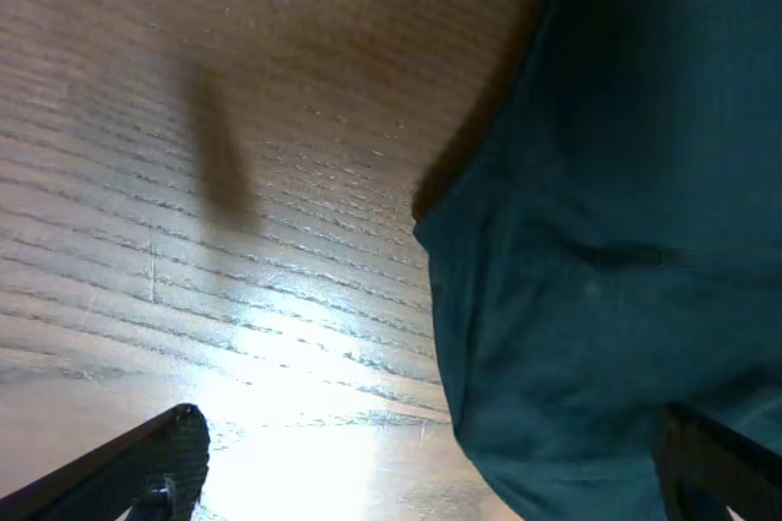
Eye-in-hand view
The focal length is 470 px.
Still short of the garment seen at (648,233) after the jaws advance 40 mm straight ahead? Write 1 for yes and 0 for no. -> 1
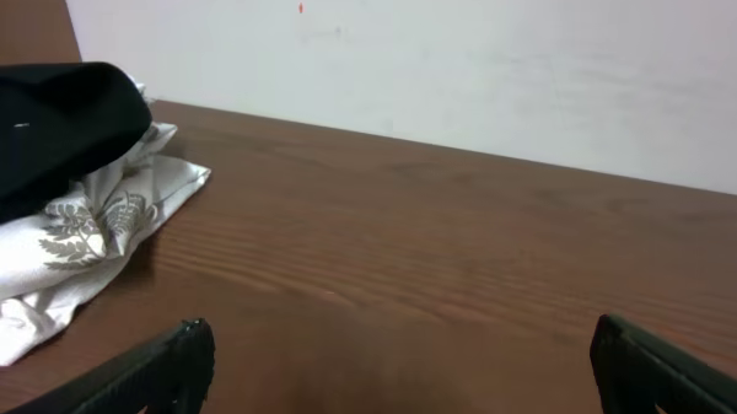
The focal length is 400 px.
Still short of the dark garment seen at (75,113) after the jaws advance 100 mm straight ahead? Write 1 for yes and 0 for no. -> 1
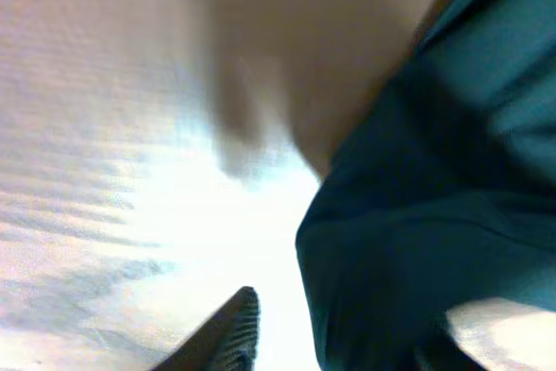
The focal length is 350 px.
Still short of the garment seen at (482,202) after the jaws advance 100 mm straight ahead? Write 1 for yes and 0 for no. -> 0
